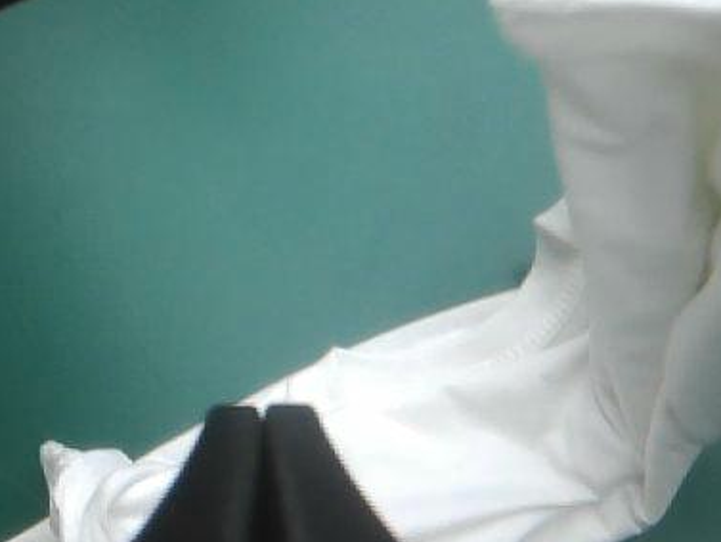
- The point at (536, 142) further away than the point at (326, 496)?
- Yes.
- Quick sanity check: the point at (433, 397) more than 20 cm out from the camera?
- Yes.
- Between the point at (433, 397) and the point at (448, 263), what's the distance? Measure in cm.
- About 7.1 cm.
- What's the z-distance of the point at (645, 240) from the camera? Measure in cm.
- About 34.4 cm.
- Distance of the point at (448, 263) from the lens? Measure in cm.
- About 49.0 cm.
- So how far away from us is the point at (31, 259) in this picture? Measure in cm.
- About 49.4 cm.
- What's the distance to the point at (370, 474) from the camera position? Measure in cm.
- About 43.8 cm.
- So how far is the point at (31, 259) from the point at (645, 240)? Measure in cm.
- About 31.3 cm.
